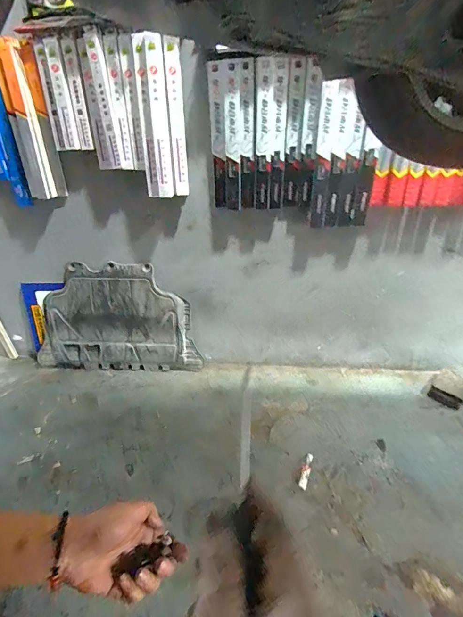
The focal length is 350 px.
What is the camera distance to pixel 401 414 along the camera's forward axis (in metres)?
2.069

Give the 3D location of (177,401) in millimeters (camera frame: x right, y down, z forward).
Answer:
(-326, 552, 2072)

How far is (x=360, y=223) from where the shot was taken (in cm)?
187.3

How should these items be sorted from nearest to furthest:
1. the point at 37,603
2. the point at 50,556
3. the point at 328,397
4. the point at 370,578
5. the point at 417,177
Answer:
the point at 50,556
the point at 37,603
the point at 370,578
the point at 417,177
the point at 328,397

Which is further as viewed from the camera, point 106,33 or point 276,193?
point 276,193

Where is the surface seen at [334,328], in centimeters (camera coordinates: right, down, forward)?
(65.0, 11.9, 227.9)

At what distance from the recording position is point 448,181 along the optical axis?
1704 mm

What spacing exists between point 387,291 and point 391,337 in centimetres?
35.6

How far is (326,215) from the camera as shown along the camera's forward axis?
185.8 cm

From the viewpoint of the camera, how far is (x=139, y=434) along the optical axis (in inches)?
75.03

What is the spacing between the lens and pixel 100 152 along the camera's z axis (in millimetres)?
1663

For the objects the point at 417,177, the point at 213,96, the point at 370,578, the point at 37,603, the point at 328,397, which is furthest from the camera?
the point at 328,397

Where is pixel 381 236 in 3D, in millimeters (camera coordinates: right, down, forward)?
(806, -396, 1935)

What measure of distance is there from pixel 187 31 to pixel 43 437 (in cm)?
210.5

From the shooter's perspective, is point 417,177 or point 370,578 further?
point 417,177

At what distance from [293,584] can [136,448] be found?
0.933m

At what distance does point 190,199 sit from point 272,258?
1.923ft

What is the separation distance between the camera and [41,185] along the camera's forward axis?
5.949ft

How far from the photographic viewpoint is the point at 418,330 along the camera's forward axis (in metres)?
2.281

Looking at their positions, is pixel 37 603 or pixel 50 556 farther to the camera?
pixel 37 603

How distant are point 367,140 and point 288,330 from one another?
1187mm

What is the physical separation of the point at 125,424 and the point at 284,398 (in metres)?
0.957

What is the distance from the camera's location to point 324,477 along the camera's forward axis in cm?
169.7
